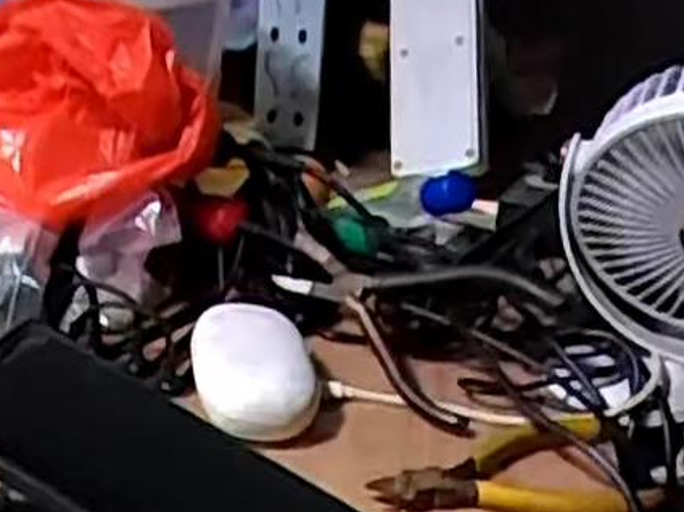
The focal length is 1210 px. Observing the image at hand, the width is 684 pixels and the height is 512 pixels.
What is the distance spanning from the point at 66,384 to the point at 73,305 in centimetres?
18.2

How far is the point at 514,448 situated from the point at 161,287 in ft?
0.746

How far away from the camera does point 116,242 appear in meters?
0.643

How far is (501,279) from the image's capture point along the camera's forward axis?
589 millimetres

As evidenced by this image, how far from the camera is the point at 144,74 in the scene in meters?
0.614

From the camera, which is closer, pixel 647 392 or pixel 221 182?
pixel 647 392

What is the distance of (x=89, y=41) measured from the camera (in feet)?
2.069

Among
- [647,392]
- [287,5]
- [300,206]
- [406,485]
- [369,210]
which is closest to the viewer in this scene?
[406,485]

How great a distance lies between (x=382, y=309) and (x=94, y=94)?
19.0 centimetres

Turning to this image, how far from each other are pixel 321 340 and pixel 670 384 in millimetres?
183

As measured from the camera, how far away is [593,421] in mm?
564

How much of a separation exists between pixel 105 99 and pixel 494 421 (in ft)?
0.860

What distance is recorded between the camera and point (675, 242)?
24.27 inches

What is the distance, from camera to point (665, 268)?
0.634 m

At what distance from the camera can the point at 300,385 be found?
53.4 centimetres

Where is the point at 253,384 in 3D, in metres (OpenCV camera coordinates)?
(-0.039, 0.057, 0.533)

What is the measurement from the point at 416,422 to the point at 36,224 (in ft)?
0.764

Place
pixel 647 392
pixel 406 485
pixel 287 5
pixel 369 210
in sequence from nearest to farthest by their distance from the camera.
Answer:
pixel 406 485
pixel 647 392
pixel 369 210
pixel 287 5

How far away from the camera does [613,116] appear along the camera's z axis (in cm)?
59.5

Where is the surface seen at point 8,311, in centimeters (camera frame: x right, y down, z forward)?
(-16.3, 2.7, 58.7)

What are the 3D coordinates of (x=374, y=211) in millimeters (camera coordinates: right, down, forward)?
(19, -27, 731)

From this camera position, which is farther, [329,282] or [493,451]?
[329,282]

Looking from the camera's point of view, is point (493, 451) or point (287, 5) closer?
point (493, 451)
